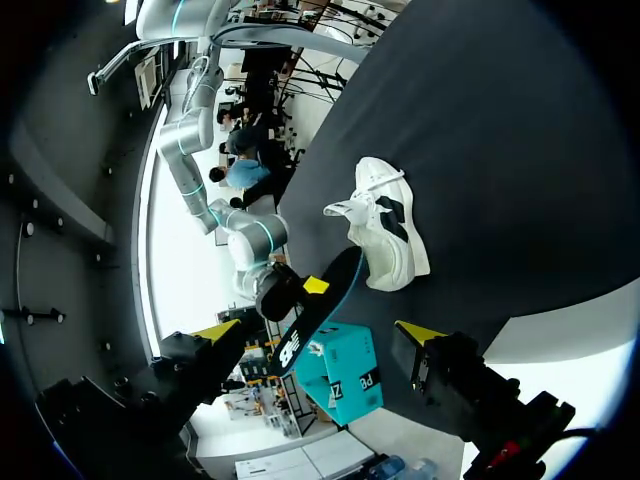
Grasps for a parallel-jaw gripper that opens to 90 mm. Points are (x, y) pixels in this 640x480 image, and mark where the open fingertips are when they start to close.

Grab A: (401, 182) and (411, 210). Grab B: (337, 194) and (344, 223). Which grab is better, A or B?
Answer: B

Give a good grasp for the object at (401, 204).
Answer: [[339, 197], [345, 222]]

